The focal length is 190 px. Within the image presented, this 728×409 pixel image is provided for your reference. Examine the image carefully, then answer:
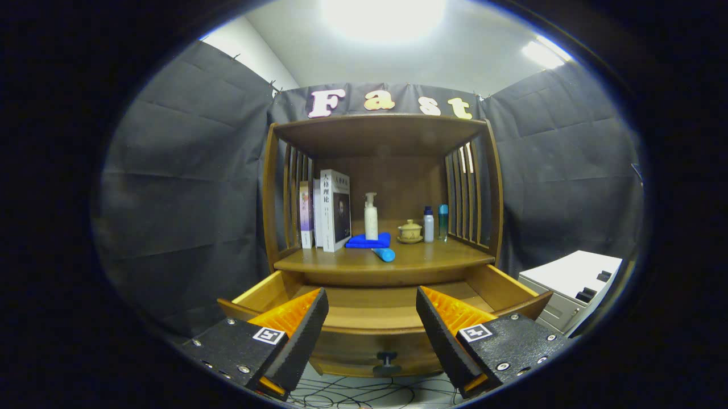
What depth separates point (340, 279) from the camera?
501mm

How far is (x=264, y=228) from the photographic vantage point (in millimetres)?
379

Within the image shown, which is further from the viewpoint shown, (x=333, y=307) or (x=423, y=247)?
(x=423, y=247)

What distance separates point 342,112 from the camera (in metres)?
1.166

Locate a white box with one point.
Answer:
(574,283)

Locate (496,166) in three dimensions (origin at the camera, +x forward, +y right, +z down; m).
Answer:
(0.349, 0.298, -0.122)

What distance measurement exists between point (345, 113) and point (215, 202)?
1.075 meters

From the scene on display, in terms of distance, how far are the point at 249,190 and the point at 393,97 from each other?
1265 mm

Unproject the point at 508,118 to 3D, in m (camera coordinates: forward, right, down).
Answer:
(0.965, 1.111, -0.853)

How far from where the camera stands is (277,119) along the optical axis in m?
1.060

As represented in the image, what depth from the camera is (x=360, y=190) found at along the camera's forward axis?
28.41 inches

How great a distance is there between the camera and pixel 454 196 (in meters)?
0.672

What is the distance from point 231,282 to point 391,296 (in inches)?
33.62

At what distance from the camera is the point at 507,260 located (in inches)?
38.19

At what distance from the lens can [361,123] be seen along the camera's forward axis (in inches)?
15.90

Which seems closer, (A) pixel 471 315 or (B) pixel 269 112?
(A) pixel 471 315

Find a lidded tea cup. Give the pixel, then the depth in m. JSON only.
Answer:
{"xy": [409, 231], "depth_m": 0.589}

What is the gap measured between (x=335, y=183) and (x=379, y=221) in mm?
267

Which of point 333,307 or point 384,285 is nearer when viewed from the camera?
point 333,307

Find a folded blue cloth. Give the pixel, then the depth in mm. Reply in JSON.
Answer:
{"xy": [364, 243], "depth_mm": 570}

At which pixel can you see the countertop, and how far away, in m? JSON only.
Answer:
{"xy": [443, 255], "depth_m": 0.431}

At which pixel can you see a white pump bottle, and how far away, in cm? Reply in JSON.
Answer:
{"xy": [371, 217], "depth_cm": 61.4}
